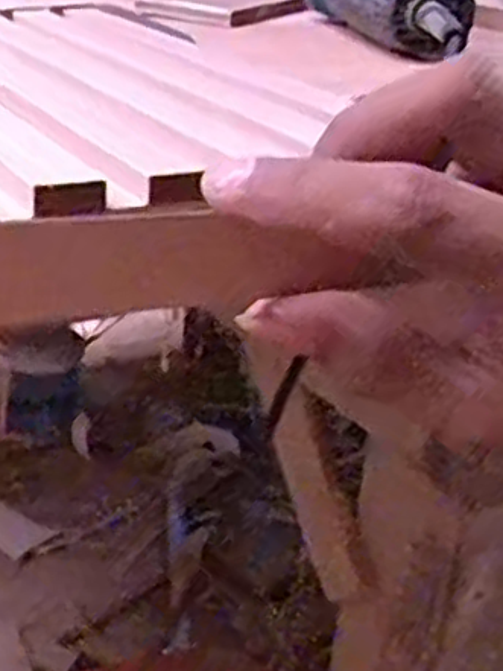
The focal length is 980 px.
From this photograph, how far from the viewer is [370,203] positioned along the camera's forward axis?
20.7 cm

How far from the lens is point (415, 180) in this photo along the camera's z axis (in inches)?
8.11

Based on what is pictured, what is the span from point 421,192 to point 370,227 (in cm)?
1.3

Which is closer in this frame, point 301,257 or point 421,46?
point 301,257

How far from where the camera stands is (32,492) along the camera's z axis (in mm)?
1462

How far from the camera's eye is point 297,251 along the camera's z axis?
8.81 inches

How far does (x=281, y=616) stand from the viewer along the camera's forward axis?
4.245 ft

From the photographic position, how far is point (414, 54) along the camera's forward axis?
58.8cm

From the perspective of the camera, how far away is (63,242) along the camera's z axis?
212 mm

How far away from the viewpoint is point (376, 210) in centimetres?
20.7

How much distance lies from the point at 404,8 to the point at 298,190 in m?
0.40

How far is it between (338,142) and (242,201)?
1.19 inches

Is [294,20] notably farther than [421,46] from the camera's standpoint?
Yes

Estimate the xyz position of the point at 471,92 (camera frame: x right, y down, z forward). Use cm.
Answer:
(4.8, -5.4, 21.3)

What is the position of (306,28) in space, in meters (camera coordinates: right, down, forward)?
(0.042, -0.234, 0.726)

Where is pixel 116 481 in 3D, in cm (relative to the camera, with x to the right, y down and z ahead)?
(-20.3, 21.5, 148.5)

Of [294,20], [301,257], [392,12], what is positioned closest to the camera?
[301,257]

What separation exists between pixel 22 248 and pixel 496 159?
0.349 ft

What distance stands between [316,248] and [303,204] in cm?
1.2

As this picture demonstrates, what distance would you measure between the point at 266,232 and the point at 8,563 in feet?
4.34

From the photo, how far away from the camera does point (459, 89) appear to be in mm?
213

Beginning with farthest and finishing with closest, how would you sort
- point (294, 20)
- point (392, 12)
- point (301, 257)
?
point (294, 20) → point (392, 12) → point (301, 257)
